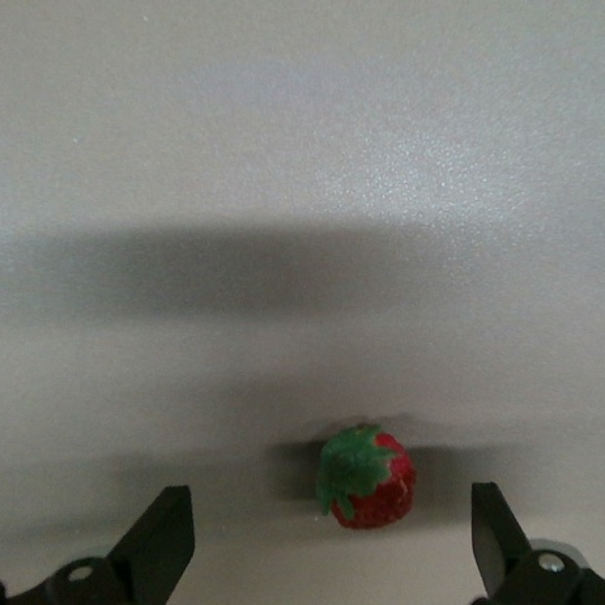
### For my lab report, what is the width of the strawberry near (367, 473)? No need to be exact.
3 cm

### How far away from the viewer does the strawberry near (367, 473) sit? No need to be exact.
15 cm

